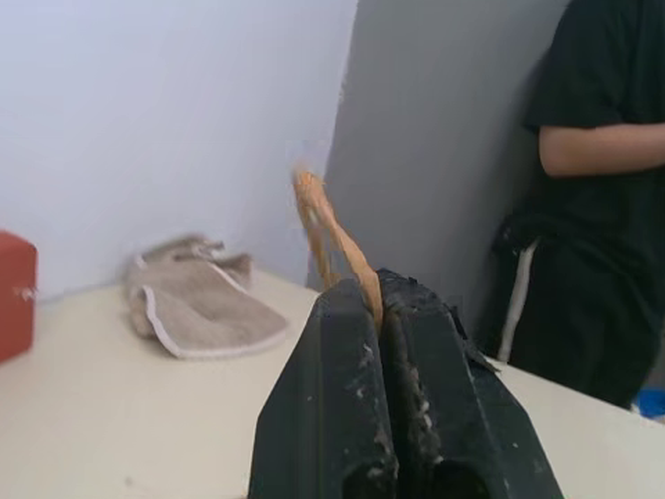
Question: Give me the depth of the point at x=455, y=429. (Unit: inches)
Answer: About 2.3 in from the camera.

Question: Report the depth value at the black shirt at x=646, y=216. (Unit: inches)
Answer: Depth: 35.3 in.

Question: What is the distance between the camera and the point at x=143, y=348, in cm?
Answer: 58.8 cm.

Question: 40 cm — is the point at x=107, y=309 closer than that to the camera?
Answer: Nope.

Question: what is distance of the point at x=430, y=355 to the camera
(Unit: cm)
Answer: It's 6.8 cm away.

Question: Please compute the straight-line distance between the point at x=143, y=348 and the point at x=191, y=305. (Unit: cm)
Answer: About 8.5 cm.

